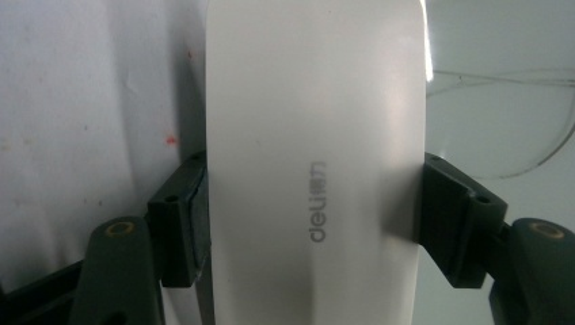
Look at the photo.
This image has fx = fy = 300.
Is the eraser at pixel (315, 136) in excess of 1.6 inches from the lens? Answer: yes
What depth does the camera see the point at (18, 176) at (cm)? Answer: roughly 6.3 centimetres
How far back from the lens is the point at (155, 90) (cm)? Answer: roughly 9.5 centimetres
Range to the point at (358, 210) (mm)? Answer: roughly 83 millimetres
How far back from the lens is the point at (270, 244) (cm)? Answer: roughly 8.5 centimetres
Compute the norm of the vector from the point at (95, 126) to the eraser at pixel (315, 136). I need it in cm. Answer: roughly 5.9 centimetres
